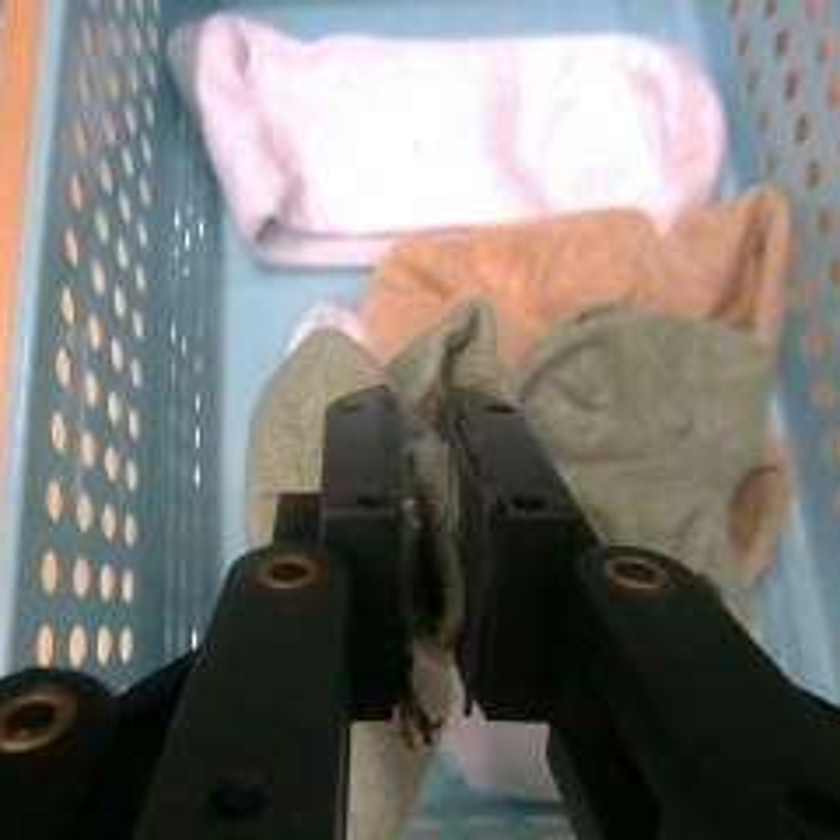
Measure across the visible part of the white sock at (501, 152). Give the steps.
True size: about 16.5 cm
Edge pixels: (207, 136), (720, 164)
Size in the image = sqrt((720 - 207)^2 + (164 - 136)^2) = 514 px
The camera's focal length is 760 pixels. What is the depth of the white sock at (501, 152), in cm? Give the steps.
Distance = focal length * true size / size in the image = 760 * 16.5 / 514 = 24.4 cm
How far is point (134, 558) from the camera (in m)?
0.21
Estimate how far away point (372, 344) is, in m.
0.22
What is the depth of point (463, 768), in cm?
18.8
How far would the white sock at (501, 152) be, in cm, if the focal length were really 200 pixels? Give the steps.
Distance = focal length * true size / size in the image = 200 * 16.5 / 514 = 6.4 cm
